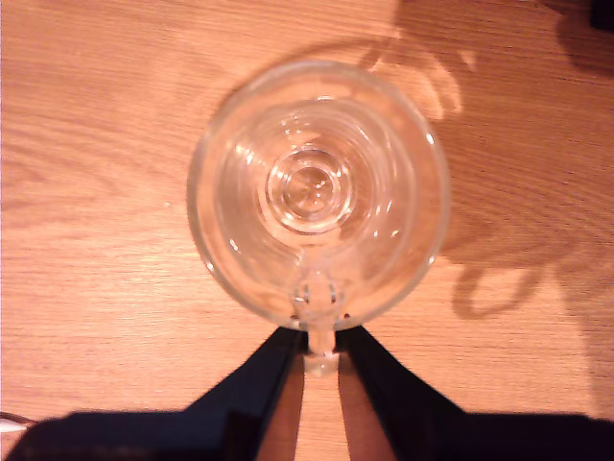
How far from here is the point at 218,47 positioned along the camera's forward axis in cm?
20.8

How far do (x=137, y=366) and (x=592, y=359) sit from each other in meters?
0.240

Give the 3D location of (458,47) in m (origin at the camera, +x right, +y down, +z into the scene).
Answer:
(0.070, -0.088, 0.212)

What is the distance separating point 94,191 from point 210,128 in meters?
0.065

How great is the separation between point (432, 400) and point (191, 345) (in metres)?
0.171

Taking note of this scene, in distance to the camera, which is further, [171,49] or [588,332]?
[588,332]

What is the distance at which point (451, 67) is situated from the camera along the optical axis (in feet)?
0.698

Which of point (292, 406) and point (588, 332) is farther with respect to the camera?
point (588, 332)

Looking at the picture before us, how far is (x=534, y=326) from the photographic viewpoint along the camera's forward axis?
0.754 ft

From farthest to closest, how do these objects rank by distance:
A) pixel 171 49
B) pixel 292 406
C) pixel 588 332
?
pixel 588 332
pixel 171 49
pixel 292 406

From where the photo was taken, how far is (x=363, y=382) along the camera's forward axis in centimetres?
8.9

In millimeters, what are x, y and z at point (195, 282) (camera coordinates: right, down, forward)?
(-60, 27, 222)

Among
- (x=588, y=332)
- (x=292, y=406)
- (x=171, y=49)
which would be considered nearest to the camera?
(x=292, y=406)

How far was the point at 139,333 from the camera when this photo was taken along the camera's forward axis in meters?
0.225

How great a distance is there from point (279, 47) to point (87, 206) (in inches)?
4.78

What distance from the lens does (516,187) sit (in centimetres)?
22.1

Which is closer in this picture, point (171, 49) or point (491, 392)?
point (171, 49)

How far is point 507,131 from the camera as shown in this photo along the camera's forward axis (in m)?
0.217

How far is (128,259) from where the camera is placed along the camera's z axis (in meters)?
0.220

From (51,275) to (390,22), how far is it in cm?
20.8

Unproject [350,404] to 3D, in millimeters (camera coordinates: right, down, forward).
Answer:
(9, 43, 107)

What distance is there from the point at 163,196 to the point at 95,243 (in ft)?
0.136

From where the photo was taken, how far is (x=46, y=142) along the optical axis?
0.211 m
